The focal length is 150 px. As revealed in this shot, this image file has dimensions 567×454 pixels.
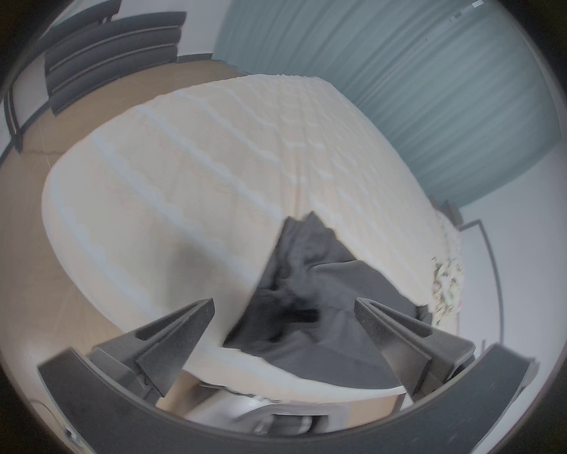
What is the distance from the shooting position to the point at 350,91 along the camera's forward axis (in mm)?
1002

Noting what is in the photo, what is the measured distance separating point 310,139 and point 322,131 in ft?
0.281

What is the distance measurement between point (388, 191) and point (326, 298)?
0.447 meters

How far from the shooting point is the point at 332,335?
0.151 meters

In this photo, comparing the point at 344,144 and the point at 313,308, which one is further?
the point at 344,144

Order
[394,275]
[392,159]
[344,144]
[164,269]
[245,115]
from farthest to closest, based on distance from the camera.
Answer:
[392,159] → [344,144] → [394,275] → [245,115] → [164,269]

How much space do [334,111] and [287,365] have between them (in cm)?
74.4

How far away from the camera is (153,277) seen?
10.2cm

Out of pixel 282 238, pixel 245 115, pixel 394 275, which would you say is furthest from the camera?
pixel 394 275

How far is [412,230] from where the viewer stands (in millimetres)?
458

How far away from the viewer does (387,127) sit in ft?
3.566

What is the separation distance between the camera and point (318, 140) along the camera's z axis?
318mm

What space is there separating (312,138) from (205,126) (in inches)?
8.79

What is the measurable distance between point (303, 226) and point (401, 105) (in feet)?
5.251

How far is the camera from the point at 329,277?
0.175 metres

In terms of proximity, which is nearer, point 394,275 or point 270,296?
point 270,296

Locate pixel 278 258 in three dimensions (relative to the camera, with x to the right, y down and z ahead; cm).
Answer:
(-0.5, 3.4, 16.6)

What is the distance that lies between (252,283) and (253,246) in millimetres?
38

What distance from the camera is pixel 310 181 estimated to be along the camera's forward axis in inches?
9.64

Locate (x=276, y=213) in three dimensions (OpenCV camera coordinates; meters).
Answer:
(-0.007, -0.017, 0.189)

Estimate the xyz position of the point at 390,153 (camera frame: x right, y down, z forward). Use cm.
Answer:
(66.0, -44.9, 76.3)

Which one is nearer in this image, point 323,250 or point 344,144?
point 323,250

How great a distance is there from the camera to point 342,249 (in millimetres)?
207
